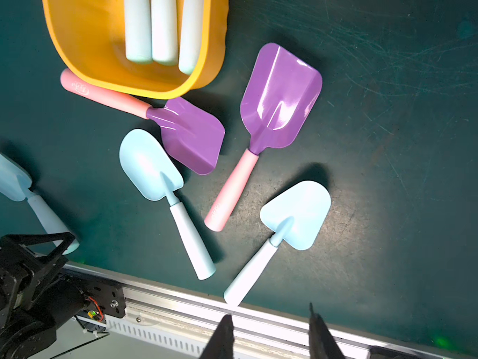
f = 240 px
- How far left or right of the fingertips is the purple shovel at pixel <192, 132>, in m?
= left 0.087
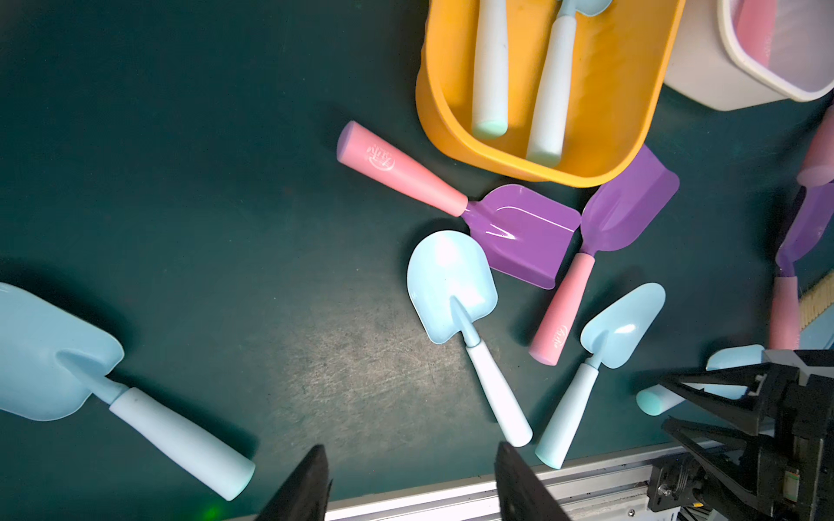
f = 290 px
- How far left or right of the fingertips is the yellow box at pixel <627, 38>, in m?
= right 0.159
